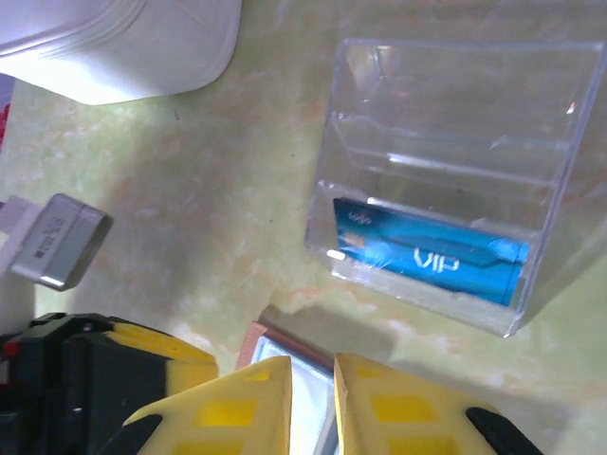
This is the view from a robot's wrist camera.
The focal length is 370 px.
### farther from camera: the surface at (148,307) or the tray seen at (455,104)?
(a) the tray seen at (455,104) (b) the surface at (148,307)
b

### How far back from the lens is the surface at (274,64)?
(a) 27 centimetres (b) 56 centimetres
a

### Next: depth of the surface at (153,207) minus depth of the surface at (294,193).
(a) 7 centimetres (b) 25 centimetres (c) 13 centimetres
a

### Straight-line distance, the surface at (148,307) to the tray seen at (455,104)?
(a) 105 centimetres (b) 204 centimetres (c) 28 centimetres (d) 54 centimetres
c

